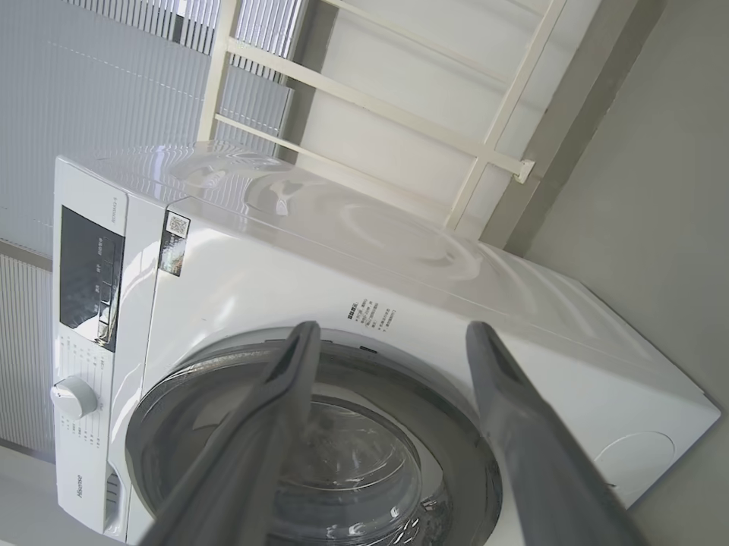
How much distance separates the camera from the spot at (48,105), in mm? Around 1287 mm.
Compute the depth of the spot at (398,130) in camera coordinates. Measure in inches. It's 44.5 in away.
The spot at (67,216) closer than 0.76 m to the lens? yes
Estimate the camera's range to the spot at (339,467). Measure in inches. About 21.4 in from the camera.
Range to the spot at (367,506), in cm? I'd estimate 56.8 cm.
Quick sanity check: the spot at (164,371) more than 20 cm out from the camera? yes
